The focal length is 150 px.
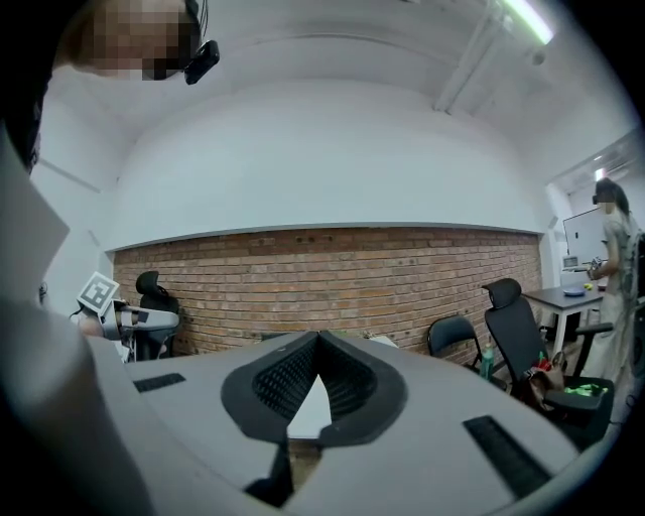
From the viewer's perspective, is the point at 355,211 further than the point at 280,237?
No

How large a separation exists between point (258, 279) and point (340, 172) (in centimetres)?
86.9

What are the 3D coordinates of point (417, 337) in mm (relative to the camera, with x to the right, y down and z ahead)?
(668, 570, 903)

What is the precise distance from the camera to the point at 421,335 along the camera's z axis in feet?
2.97

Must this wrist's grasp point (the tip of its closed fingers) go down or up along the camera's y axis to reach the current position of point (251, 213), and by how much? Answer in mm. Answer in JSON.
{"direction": "up", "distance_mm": 312}

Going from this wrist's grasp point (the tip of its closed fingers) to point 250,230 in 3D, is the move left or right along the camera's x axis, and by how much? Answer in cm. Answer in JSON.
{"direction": "left", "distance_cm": 44.4}

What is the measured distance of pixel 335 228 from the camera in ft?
3.29

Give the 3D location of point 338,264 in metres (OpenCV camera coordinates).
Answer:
(0.096, 0.052, 0.969)

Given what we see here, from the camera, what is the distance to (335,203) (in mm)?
866

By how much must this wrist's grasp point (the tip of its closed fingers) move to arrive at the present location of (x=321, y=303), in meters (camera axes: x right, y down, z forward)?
(0.000, 0.244, 0.824)

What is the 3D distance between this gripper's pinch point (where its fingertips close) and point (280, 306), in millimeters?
899

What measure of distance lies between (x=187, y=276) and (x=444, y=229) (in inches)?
80.85

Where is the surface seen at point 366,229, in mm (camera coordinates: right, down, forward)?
(294, -186, 1006)

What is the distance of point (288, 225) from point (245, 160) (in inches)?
23.25

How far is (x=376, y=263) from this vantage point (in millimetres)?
975

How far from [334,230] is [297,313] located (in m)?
0.59

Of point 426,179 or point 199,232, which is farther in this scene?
point 426,179

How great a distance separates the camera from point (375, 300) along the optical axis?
93.8 centimetres

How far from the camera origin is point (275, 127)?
0.94 meters

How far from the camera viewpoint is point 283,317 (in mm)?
913

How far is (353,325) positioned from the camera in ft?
3.00

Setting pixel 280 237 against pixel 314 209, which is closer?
pixel 314 209

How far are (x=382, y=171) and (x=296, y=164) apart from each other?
1.868 feet

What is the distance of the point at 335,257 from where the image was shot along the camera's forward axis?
0.98 m

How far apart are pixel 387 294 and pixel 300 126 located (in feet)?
4.52
